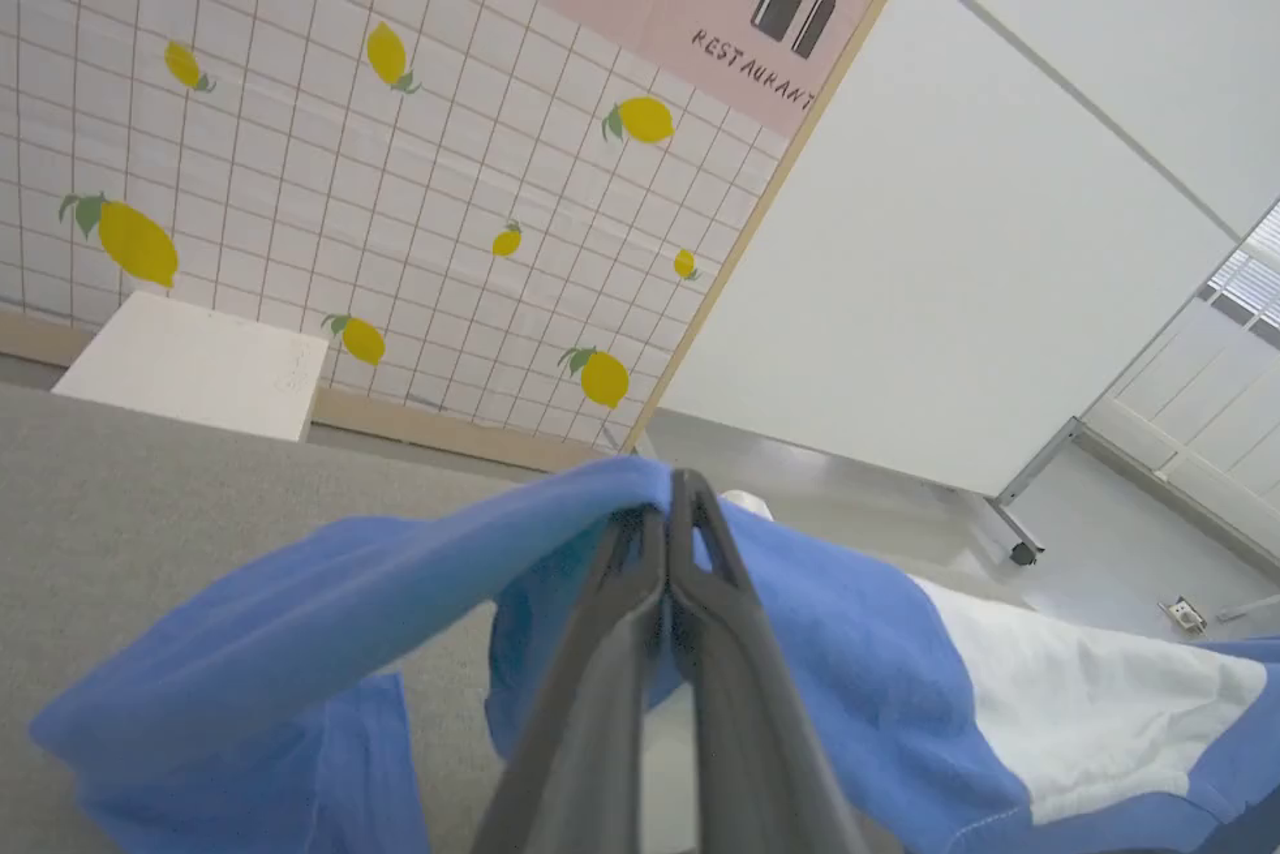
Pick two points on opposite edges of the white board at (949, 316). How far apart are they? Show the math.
Physical size ≈ 78.5 cm
Endpoints: (867, 460), (1073, 100)
Size in pixels = √((1073 − 867)² + (460 − 100)²) = 415 px
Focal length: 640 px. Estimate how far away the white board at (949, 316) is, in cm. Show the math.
Depth = focal length × physical size ÷ size in pixels = 640 × 78.5 ÷ 415 = 121.1 cm
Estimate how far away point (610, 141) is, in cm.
76.4
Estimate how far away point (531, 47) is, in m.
0.684
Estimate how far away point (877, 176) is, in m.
1.061
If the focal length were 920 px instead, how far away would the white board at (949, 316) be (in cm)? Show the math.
Depth = focal length × physical size ÷ size in pixels = 920 × 78.5 ÷ 415 = 174.0 cm
